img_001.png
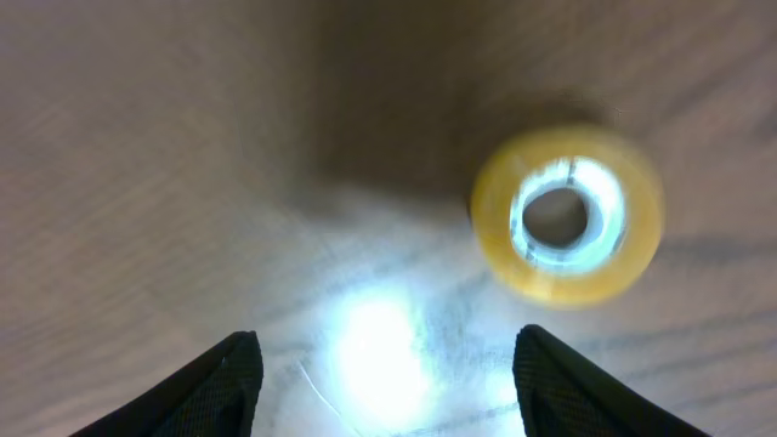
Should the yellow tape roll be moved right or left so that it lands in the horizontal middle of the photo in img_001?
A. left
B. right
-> A
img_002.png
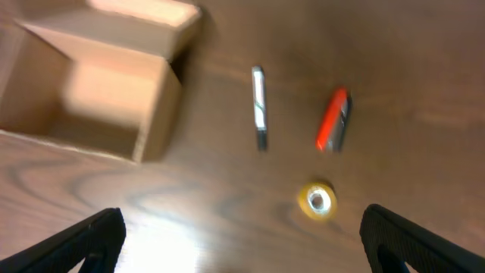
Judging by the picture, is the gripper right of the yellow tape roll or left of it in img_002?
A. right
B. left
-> B
